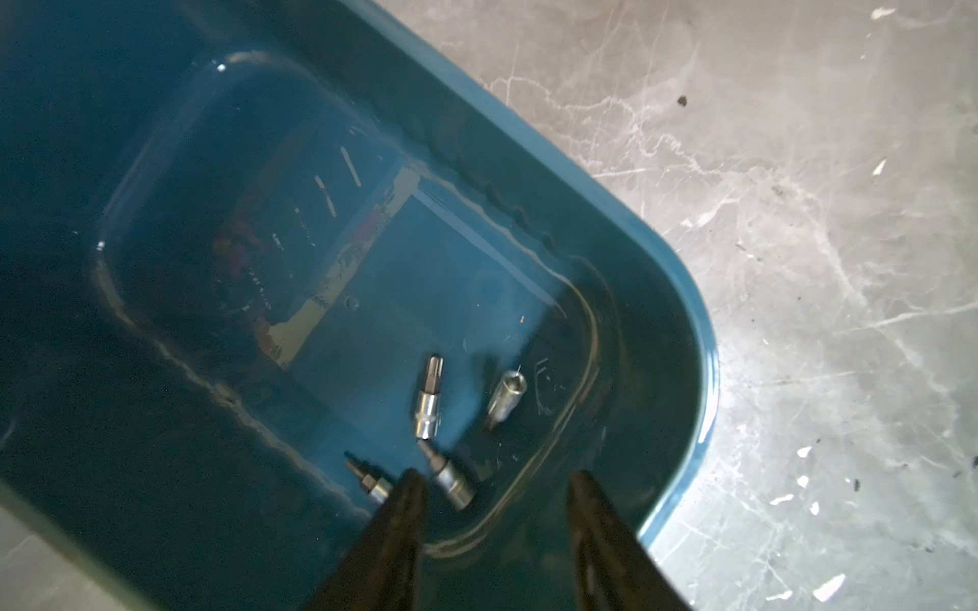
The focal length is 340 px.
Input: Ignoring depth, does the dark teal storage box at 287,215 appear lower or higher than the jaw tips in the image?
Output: Higher.
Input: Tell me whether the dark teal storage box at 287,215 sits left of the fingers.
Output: Yes.
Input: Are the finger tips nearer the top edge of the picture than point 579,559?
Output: Yes.
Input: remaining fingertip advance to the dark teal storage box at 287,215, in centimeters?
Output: About 9.4 cm.
